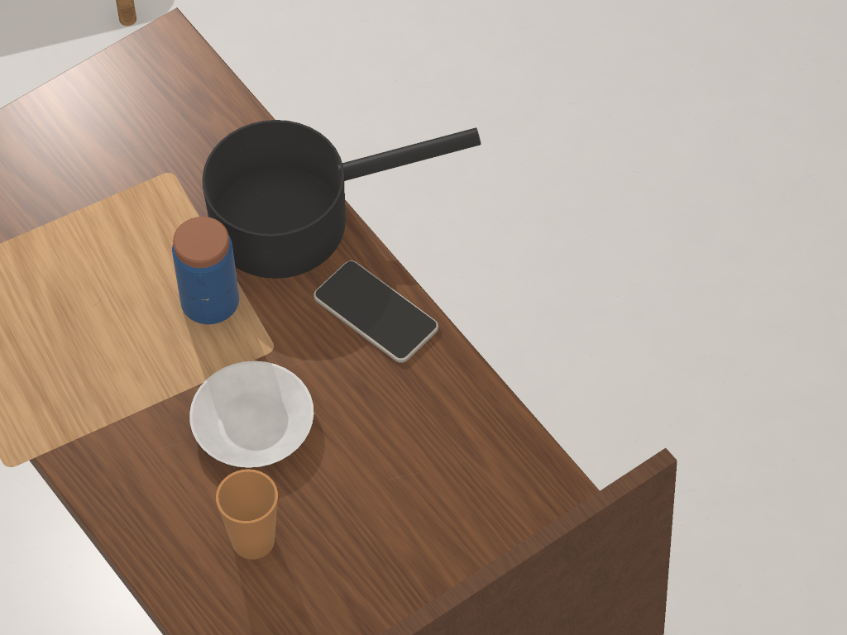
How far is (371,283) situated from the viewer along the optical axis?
3.952 m

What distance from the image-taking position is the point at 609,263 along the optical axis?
4.997 m

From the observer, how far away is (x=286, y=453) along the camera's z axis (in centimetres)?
381.1

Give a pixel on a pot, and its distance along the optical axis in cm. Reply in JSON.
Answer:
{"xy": [294, 191], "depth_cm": 403.2}

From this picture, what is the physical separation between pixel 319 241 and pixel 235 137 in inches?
6.64

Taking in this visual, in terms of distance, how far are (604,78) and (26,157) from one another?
136.7 centimetres

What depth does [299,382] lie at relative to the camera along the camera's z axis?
3862 millimetres

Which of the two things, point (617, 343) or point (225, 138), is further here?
point (617, 343)

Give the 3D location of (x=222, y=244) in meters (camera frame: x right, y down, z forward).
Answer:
(-0.235, -0.085, 3.833)

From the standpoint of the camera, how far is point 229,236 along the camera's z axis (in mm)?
3921

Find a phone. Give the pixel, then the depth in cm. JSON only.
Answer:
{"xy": [375, 311], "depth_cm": 393.0}

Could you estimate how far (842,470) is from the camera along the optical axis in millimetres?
4792

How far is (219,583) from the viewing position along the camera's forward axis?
3.746 meters

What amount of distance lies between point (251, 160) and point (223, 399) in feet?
1.085

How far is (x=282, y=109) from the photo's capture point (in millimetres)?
5170

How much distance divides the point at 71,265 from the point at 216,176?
20.6 centimetres

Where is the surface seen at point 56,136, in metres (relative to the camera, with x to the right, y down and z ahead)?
(-0.456, -0.225, 4.092)

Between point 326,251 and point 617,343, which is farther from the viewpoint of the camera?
point 617,343
